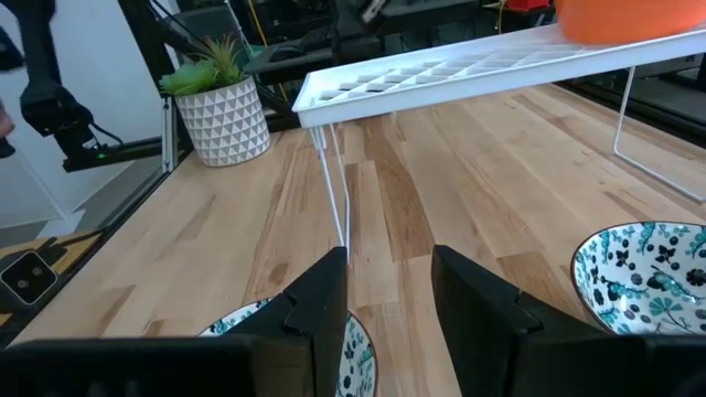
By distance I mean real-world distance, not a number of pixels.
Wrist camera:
What's the straight distance from the point at <104, 74> over to the point at <324, 43>? Answer in a sentence.
The 3D distance between the point at <104, 74> and the point at <324, 43> comes to 225.4 cm.
What depth does the camera see the point at <300, 298> at? Answer in a sentence.
The estimated depth of the point at <300, 298> from the camera is 7.1 cm.
Point to the green plant, then give the depth in centimetres.
<192, 78>, 56.7 cm
